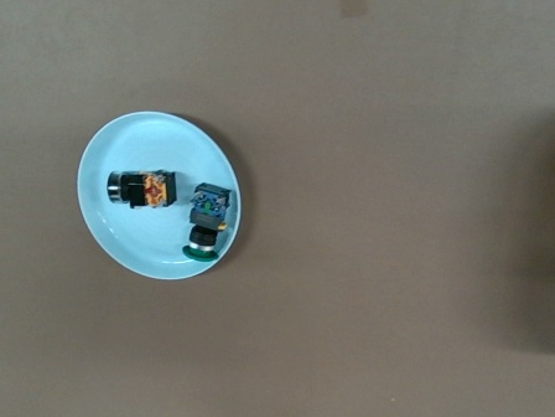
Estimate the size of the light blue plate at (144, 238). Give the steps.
Actual size: about 18.3 cm
Edges: (159, 113), (159, 278)
Size in pixels = 278 - 113 = 165 px
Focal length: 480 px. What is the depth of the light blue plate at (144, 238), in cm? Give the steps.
Distance from the camera = focal length * actual size / size in pixels = 480 * 18.3 / 165 = 53.2 cm
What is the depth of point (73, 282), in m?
0.60
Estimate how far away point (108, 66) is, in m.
0.49
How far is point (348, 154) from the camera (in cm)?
48.0
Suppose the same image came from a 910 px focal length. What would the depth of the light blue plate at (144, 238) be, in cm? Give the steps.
Distance from the camera = focal length * actual size / size in pixels = 910 * 18.3 / 165 = 100.9 cm
